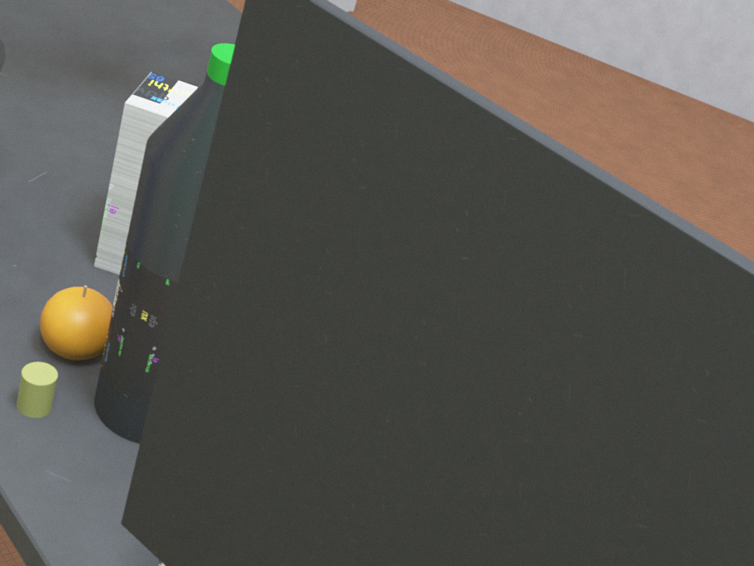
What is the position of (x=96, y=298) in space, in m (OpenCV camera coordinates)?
(-0.223, 0.013, 0.968)

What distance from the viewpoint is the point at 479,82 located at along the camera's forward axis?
3.82 meters

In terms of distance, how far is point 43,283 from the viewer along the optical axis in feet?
3.45

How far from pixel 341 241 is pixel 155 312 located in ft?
1.13

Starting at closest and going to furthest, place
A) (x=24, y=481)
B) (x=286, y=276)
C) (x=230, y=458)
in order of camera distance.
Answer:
(x=286, y=276) < (x=230, y=458) < (x=24, y=481)

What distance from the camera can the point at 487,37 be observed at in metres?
4.15

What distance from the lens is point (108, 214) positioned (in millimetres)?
1059

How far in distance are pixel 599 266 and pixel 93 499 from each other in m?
0.52

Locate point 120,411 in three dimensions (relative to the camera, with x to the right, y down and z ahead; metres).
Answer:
(-0.193, 0.097, 0.916)

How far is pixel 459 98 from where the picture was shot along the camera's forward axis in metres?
0.48

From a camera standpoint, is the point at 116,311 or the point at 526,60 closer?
the point at 116,311

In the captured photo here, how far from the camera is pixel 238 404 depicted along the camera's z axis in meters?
0.62

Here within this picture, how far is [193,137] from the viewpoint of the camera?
0.80 meters

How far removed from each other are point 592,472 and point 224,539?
24.7 cm

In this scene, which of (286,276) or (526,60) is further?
(526,60)

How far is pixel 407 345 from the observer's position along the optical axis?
541mm

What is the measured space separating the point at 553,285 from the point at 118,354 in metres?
0.49

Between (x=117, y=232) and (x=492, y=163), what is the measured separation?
644 mm

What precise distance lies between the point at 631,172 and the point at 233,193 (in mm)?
3145

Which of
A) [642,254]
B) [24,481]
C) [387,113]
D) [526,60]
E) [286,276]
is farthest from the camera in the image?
[526,60]

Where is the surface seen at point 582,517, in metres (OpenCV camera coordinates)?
(0.086, 0.098, 0.509)

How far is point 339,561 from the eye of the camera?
0.61 m
